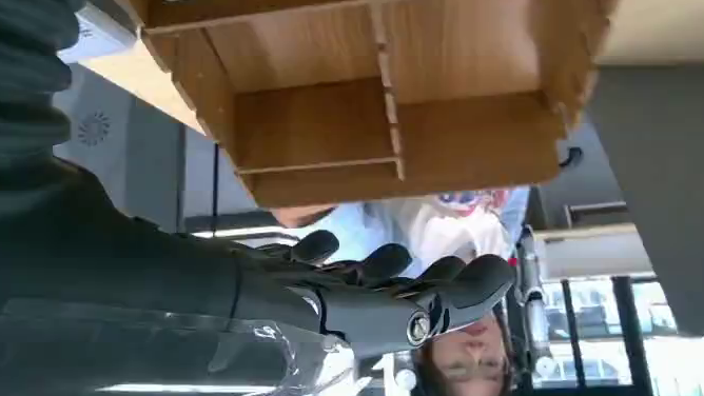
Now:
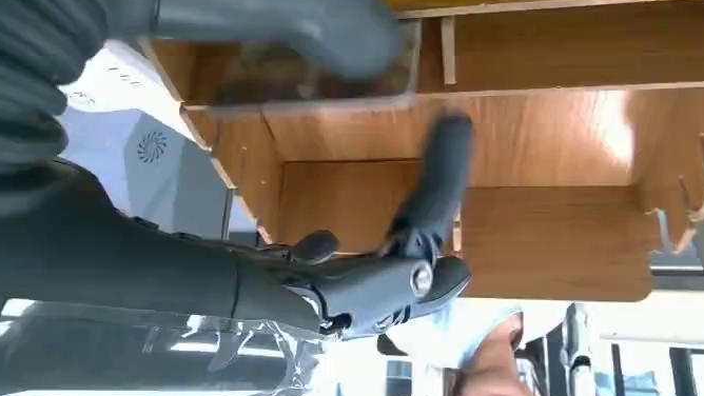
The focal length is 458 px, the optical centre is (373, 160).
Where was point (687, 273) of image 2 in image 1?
[622, 208]
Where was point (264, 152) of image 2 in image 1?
[218, 81]
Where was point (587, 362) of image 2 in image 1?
[539, 297]
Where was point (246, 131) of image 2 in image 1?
[200, 60]
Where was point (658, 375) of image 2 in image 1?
[606, 308]
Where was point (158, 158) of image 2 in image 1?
[103, 140]
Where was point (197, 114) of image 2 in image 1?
[157, 37]
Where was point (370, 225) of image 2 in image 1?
[321, 147]
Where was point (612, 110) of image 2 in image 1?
[515, 19]
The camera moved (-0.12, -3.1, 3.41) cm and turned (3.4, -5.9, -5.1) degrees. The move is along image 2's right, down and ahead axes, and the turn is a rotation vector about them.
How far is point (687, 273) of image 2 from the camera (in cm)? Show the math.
In image 1: (622, 208)
Lens distortion: small
Without the rotation = (622, 208) rotated by (-3.4, 5.9, 5.1) degrees = (683, 266)
Disparity in y = 266 − 273 = -7 px, too small to triangulate
Depth by eye ≈ 217.4 cm
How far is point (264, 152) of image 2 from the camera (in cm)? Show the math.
In image 1: (218, 81)
Lens distortion: small
Without the rotation = (218, 81) rotated by (-3.4, 5.9, 5.1) degrees = (276, 100)
Disparity in y = 100 − 152 = -52 px
Pixels from centre = 100 − 160 = -60 px
Depth = (focal length × move down − pixels from centre × move ahead) ÷ disparity = (458 × (-3.1) − (-60) × 3.41) ÷ (-52) = (-1419.8 − (-204.6)) ÷ (-52) = -1215.2 ÷ (-52) = 23.4 cm
